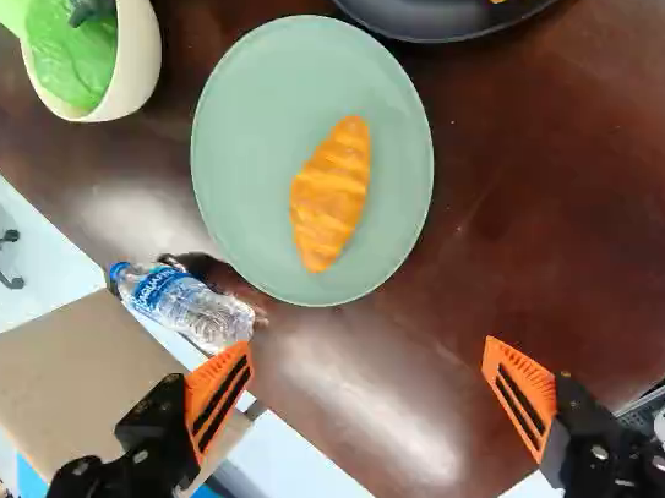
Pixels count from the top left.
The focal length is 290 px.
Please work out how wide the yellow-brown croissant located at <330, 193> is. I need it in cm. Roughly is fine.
It's about 7 centimeters across.
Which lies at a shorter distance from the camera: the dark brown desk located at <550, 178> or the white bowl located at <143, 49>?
That would be the dark brown desk.
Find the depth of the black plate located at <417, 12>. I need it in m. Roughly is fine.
Looks like 0.22 meters.
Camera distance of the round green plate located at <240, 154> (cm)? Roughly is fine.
Estimated at 30 centimeters.
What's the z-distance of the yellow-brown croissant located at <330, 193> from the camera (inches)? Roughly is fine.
Depth: 10 inches.
